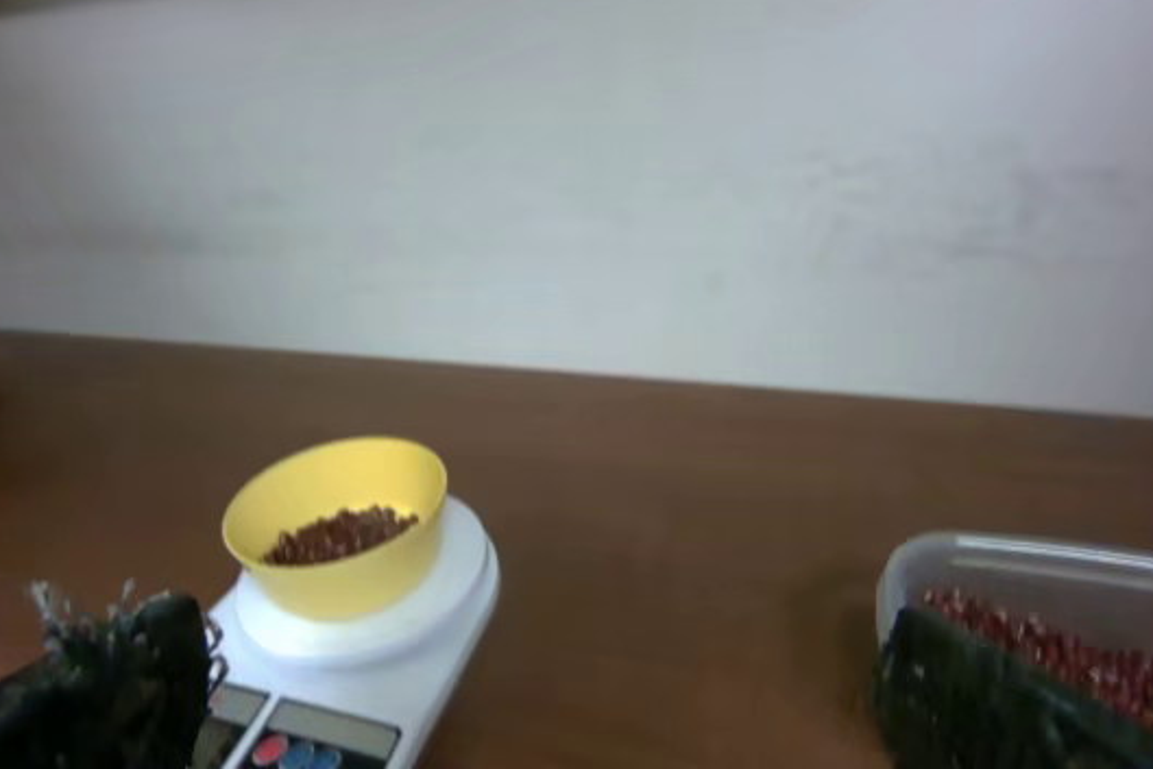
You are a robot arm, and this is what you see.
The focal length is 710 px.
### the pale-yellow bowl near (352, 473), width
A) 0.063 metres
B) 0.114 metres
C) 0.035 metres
B

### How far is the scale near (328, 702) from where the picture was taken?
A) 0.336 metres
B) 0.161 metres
A

